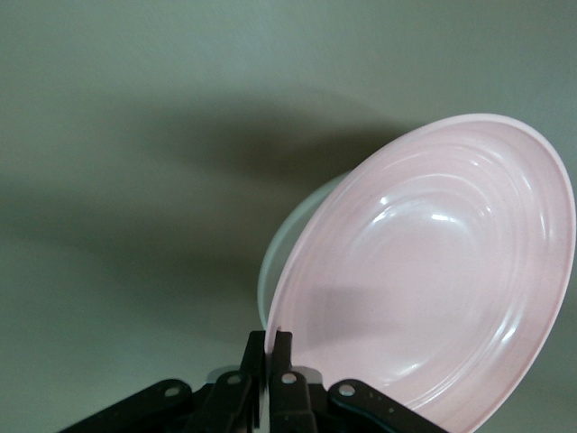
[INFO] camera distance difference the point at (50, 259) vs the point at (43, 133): 3.2 centimeters
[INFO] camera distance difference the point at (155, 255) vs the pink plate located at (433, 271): 8.7 centimeters
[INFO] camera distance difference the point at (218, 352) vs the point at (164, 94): 8.1 centimeters
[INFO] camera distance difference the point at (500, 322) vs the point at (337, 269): 2.3 centimeters
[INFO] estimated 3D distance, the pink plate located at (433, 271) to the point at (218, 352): 20.0 centimeters
